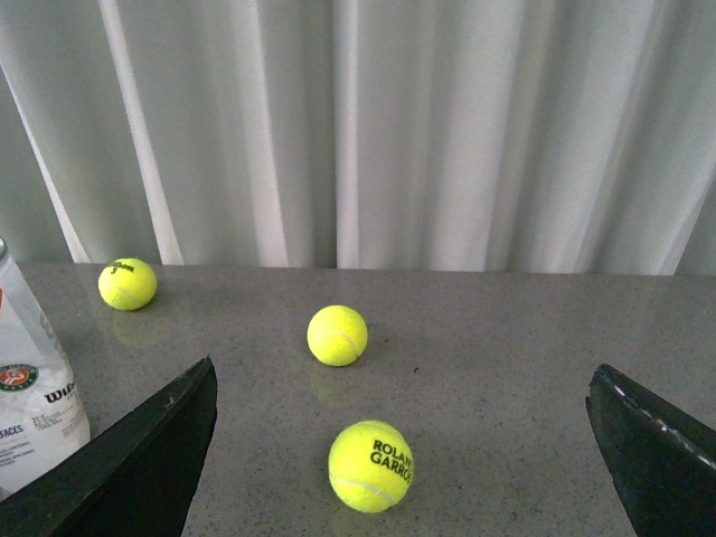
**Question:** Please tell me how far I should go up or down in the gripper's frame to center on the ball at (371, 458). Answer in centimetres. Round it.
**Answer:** down: 22

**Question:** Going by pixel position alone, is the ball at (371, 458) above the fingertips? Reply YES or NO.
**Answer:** NO

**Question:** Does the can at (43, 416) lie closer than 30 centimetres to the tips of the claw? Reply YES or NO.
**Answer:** NO

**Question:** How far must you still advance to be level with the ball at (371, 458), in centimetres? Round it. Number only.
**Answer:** 14

